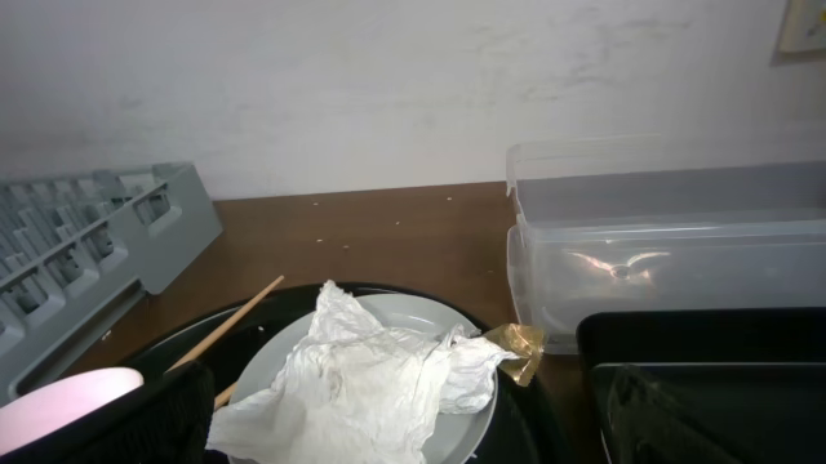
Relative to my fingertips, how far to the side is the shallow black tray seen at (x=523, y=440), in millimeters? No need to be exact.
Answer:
70 mm to the right
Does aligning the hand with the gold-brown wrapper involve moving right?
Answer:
yes
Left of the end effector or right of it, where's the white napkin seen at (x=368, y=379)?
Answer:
left
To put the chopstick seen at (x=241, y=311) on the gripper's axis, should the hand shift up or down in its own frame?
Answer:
down
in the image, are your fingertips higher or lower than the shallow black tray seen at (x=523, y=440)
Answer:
higher
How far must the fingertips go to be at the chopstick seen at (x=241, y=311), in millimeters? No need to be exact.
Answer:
roughly 325 mm
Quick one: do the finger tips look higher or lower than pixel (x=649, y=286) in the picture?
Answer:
lower
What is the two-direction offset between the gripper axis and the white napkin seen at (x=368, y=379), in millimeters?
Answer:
29 mm to the left, 140 mm down
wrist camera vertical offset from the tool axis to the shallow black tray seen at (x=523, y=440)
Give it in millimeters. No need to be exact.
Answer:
154 mm down
